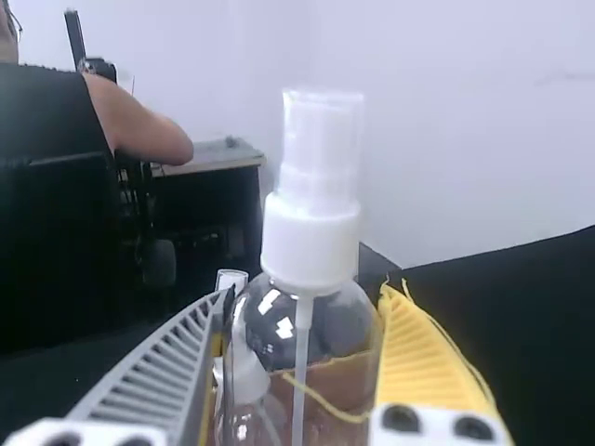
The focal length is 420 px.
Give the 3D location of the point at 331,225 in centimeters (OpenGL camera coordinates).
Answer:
(1.0, -0.2, -9.8)

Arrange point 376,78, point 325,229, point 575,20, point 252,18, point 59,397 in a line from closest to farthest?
point 325,229, point 59,397, point 575,20, point 376,78, point 252,18

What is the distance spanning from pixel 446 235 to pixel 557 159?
1.039 feet

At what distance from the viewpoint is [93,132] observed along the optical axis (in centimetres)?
65.3

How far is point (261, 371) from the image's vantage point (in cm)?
11.0

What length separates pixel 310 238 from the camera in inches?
3.88

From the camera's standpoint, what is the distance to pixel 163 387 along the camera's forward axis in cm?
8.5

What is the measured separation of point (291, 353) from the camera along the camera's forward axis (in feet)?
0.354

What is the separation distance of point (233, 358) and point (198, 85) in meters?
1.702

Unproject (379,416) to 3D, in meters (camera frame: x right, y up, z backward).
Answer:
(0.016, -0.035, -0.075)

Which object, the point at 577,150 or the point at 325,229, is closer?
the point at 325,229

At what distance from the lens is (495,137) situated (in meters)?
0.803

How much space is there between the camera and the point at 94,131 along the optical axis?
0.651m

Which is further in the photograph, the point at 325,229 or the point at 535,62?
the point at 535,62

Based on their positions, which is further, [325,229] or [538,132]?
[538,132]

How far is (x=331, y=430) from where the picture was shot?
0.112 metres

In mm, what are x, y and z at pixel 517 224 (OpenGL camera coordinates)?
(436, -13, -802)

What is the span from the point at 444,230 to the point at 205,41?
118.5cm

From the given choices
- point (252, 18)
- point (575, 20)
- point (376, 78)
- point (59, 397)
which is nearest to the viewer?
point (59, 397)

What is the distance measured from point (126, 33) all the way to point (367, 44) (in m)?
0.982

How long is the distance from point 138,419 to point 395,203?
108.7 cm

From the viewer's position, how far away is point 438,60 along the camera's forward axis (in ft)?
2.941

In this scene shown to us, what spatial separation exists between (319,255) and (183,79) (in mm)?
1712
